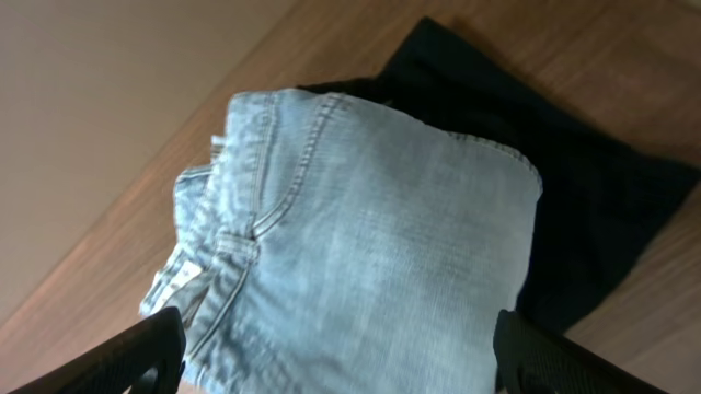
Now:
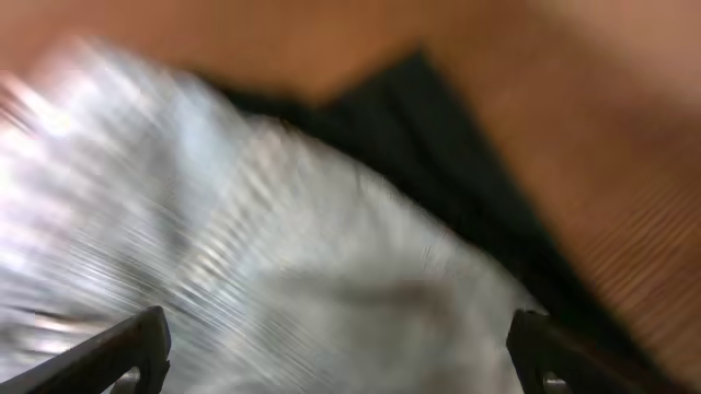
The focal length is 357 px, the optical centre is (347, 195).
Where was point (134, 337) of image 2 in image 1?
on the gripper
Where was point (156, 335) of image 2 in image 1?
on the gripper
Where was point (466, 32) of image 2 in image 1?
[523, 22]
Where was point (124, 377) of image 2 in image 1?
on the gripper
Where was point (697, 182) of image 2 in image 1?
out of view
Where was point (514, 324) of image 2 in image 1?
on the gripper
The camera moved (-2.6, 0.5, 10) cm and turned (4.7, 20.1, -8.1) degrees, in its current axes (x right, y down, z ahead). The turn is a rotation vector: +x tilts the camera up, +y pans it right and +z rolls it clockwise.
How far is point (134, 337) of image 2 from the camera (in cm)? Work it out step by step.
Same point in image 1: it moves with the camera, so can't triangulate
Depth by eye ≈ 7.8 cm
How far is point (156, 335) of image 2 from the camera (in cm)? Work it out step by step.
Same point in image 1: it moves with the camera, so can't triangulate
Depth by eye ≈ 8.8 cm
